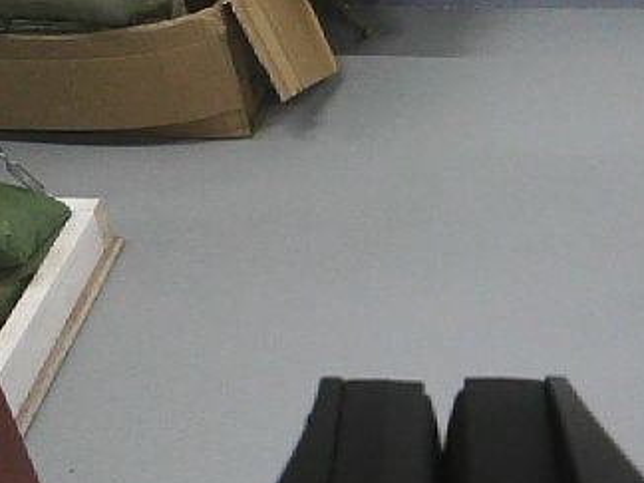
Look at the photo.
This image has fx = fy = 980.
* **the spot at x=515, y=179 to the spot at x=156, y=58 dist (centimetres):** 65.1
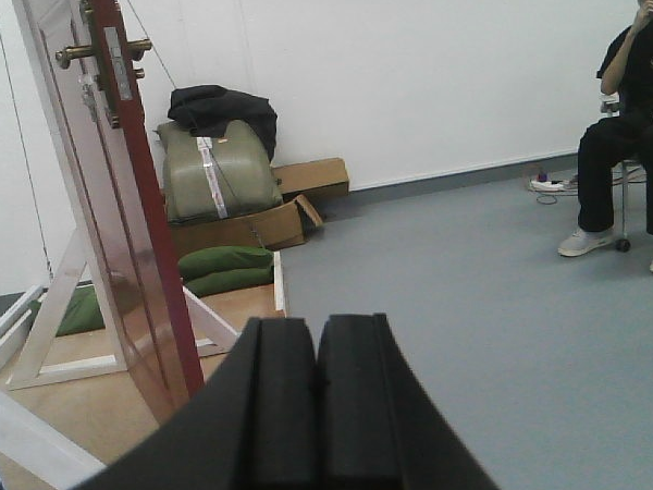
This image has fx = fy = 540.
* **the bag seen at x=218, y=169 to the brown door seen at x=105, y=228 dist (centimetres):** 144.7
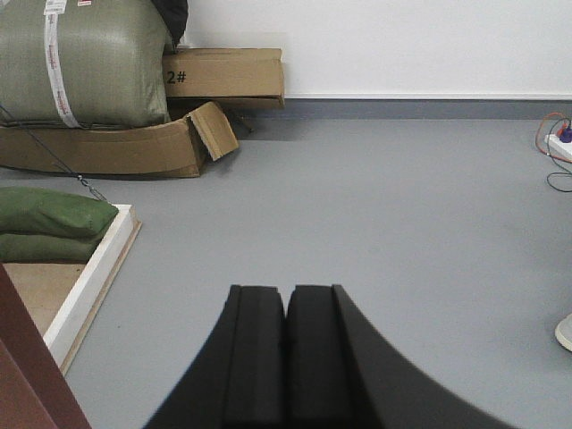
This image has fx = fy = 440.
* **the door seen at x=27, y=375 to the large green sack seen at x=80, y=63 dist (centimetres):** 143.8
